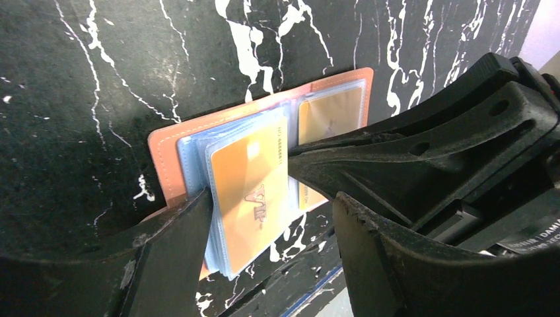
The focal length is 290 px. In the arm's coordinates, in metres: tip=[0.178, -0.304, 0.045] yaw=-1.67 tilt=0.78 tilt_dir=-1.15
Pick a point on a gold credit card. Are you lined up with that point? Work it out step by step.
Gold credit card: at (247, 191)
Where the gripper would land if it went straight down: (252, 182)
Offset right in the image ≈ -0.004 m
Offset up in the image ≈ -0.004 m
Image right, in the arm's axes = (cos(yaw), sin(yaw)) = (cos(-1.67), sin(-1.67)) = (-0.099, -0.995)
Image up, in the arm's axes = (-sin(yaw), cos(yaw)) = (0.995, -0.099)
Move = offset right * image right + offset up * image up = -0.004 * (-0.099, -0.995) + (-0.004) * (0.995, -0.099) = (-0.004, 0.004) m
Target = tip + move = (0.178, -0.304) + (-0.004, 0.004) = (0.174, -0.300) m
Distance to move = sqrt((-0.004)^2 + 0.004^2) = 0.006 m
Lined up (within 0.02 m)? 0.006 < 0.02, so yes
